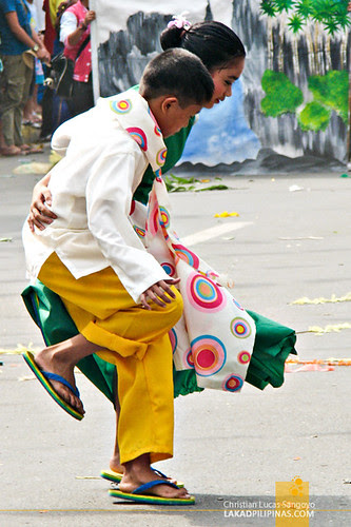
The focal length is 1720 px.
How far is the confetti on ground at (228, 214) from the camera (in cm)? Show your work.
Edges: (214, 217), (239, 214)
Real size: about 24.6 cm
Apparent size = sqrt((239 - 214)^2 + (217 - 214)^2) = 25 px
Distance = focal length * real size / apparent size = 1720 * 24.6 / 25 = 1692.5 cm
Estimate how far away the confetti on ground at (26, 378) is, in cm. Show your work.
Edges: (18, 380), (35, 377)
Real size: about 8.1 cm
Apparent size = sqrt((35 - 18)^2 + (380 - 377)^2) = 17 px
Distance = focal length * real size / apparent size = 1720 * 8.1 / 17 = 819.5 cm
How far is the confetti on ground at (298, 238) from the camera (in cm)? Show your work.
Edges: (279, 238), (323, 238)
Real size: about 36.9 cm
Apparent size = 323 - 279 = 44 px
Distance = focal length * real size / apparent size = 1720 * 36.9 / 44 = 1442.5 cm
